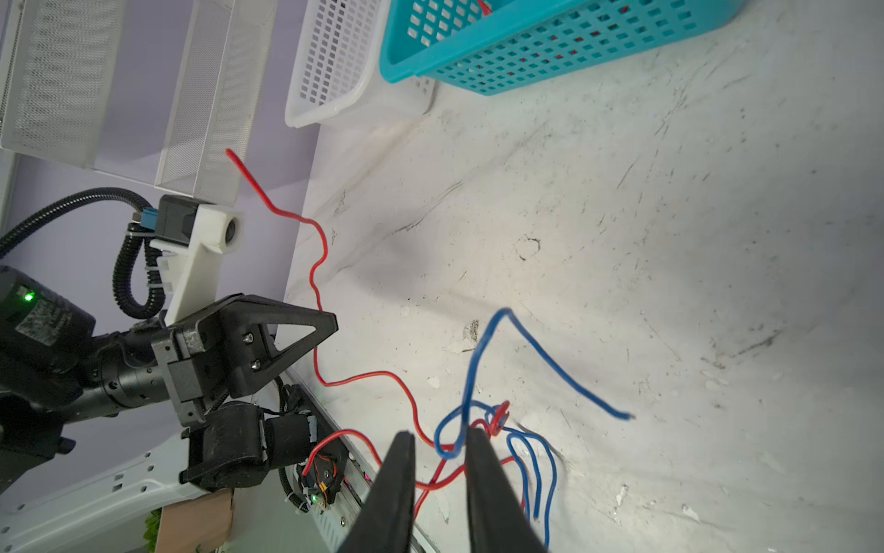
Prompt: How far forward must the end effector still travel before its fingertips draw level with the teal basket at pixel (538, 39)?
Response: Approximately 0.18 m

Prompt: How far should the fingers shift up or down, in the wrist frame, to be in line with the teal basket?
Response: 0.12 m up

Prompt: In order to align with the teal basket, should the arm translate left or right?
Response: Right

